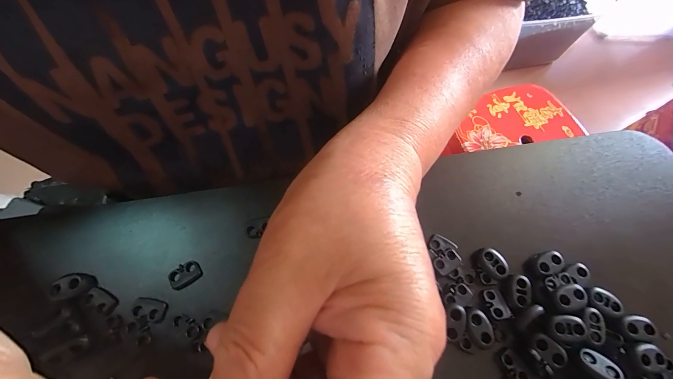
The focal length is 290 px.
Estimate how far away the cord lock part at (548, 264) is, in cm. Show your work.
Edge pixels: (535, 264), (564, 264)
Physical size ~ 1.9 cm
Size in the image = 564 - 535 = 29 px
Distance = focal length * physical size / size in the image = 290 * 1.9 / 29 = 19.0 cm
